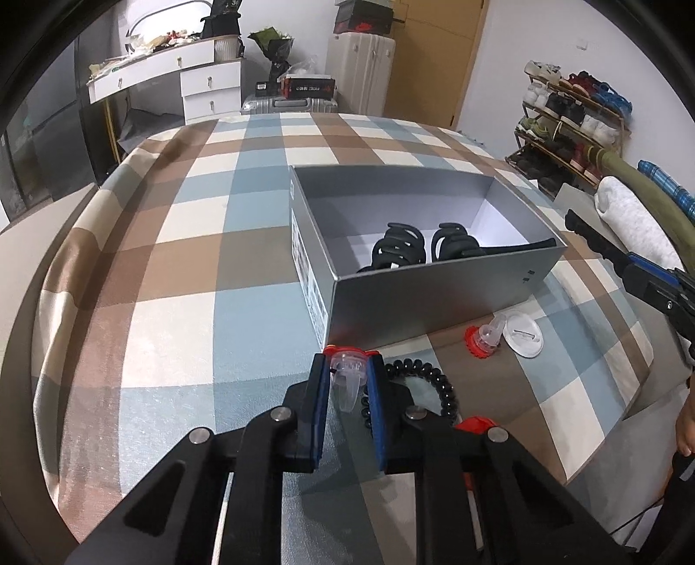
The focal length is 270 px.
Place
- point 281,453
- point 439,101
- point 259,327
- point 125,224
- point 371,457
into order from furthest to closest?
1. point 439,101
2. point 125,224
3. point 259,327
4. point 371,457
5. point 281,453

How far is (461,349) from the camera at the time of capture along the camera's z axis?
158mm

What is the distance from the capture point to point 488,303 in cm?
16.1

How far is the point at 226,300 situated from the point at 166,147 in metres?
0.313

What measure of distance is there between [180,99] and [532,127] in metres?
2.274

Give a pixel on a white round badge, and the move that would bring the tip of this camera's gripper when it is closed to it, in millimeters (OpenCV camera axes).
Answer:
[523,335], offset (134, -6, 39)

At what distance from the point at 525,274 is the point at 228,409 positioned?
0.196 m

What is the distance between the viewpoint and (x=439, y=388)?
135 millimetres

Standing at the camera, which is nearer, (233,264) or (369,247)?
(233,264)

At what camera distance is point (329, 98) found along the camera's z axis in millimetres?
1047

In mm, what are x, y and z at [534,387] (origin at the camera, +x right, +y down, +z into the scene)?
(130, 62, 144)

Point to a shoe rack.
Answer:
[564,126]

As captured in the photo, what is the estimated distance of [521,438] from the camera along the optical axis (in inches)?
4.77

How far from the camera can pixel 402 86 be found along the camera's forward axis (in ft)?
5.142

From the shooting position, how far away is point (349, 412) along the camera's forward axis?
126 mm

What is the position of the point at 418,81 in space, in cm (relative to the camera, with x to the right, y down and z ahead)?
(55.8, -168.9, 154.6)

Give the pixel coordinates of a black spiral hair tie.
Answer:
(432,378)

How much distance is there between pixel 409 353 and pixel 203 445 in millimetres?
121

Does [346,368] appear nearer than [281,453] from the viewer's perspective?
No

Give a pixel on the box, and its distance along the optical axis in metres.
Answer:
(434, 300), 0.130 metres

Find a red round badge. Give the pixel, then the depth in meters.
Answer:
(473,422), 0.119 meters

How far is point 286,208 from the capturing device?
8.98 inches
